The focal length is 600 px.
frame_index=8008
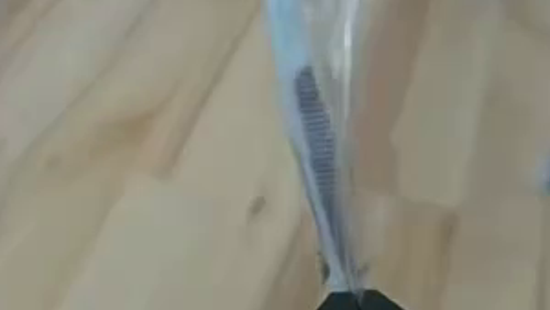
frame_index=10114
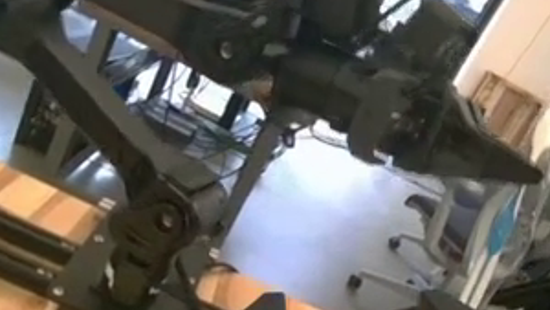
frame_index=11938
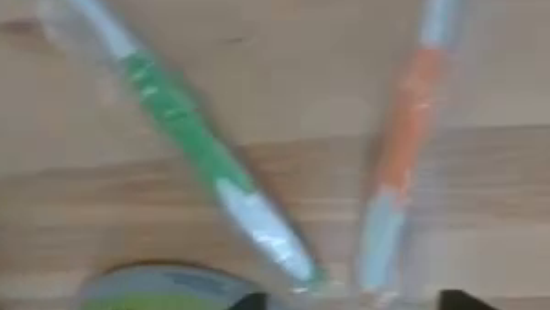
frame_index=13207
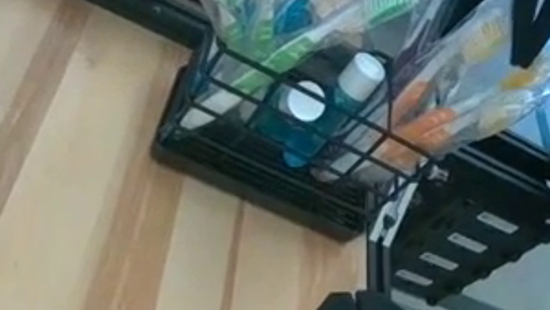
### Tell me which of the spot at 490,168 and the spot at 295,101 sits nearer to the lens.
spot at 295,101

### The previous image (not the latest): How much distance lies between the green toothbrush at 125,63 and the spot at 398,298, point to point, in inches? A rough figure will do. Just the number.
6

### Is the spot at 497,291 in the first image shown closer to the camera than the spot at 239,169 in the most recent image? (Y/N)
Y.

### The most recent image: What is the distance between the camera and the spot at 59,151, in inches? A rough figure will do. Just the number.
14

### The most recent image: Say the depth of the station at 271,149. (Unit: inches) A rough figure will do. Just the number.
15

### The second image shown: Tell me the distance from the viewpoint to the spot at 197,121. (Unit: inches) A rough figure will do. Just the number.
117

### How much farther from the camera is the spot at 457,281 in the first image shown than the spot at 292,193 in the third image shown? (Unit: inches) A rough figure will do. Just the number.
3

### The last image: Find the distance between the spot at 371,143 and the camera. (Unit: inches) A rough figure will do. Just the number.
14

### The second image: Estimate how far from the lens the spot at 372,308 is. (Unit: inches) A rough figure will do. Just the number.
100

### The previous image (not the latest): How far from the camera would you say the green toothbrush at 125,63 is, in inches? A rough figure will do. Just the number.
7

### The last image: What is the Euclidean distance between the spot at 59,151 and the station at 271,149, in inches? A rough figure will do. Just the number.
5

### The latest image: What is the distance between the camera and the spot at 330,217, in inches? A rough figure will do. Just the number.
16

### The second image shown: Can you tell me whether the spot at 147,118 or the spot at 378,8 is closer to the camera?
spot at 378,8

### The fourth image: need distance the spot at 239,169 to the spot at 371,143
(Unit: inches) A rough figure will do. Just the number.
3

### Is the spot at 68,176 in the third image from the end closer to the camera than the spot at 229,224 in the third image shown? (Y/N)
N.

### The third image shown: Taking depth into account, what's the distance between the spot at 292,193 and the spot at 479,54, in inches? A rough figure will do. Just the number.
3

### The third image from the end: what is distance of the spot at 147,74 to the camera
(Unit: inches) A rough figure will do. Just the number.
116

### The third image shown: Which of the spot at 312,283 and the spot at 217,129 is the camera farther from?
spot at 312,283

